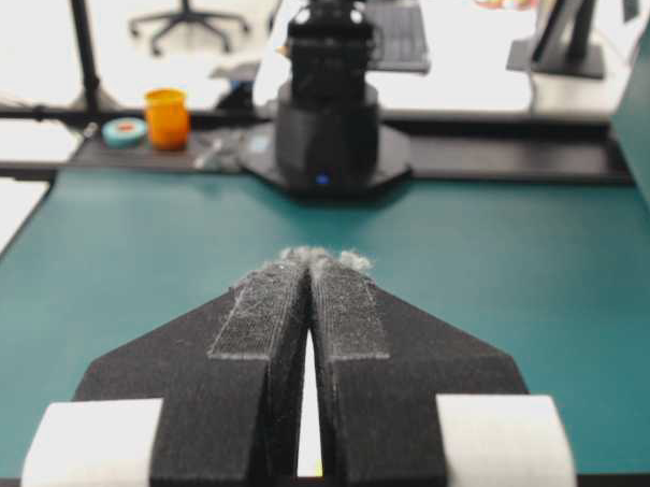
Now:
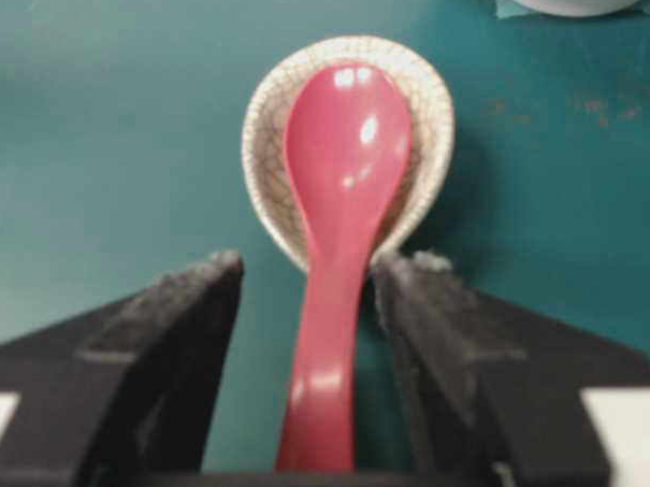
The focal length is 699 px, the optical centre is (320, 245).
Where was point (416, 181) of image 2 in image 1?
out of view
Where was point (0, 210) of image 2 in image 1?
out of view
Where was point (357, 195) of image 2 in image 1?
out of view
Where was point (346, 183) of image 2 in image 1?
out of view
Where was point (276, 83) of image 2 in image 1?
out of view
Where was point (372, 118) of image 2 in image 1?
out of view
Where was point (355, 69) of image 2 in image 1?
out of view
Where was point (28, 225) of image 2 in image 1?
out of view
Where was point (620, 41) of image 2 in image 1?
out of view
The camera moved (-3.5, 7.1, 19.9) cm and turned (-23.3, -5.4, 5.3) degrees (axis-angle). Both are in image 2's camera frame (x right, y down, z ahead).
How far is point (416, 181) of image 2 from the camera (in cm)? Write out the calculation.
Match in image 1: out of view, so can't triangulate
Depth by eye ≈ 20.2 cm
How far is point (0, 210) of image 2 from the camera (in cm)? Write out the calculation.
Match in image 1: out of view, so can't triangulate
Depth by eye ≈ 23.4 cm
